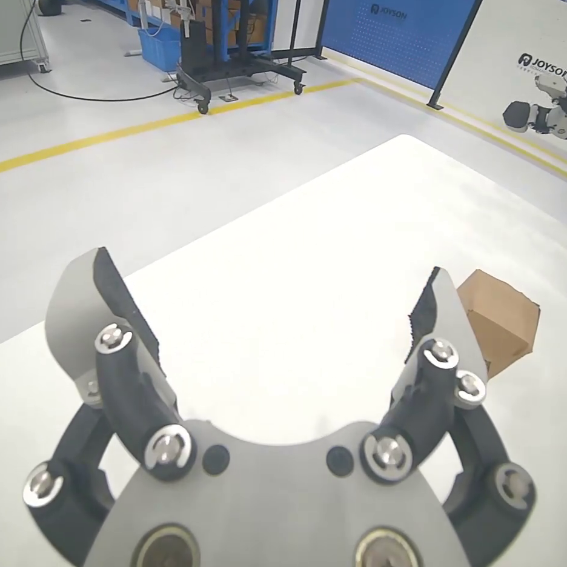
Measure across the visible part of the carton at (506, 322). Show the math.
Actual size: about 9.7 cm
Opposite edges: (489, 275), (520, 358)
Apparent size = sqrt((520 - 489)^2 + (358 - 275)^2) = 89 px
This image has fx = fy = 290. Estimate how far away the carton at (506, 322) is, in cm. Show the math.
Distance from the camera = focal length * actual size / apparent size = 290 * 9.7 / 89 = 31.6 cm
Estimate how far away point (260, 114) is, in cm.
213.7
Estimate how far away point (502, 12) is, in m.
2.11
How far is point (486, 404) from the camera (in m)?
0.32
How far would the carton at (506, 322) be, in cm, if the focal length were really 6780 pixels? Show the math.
Distance from the camera = focal length * actual size / apparent size = 6780 * 9.7 / 89 = 738.9 cm
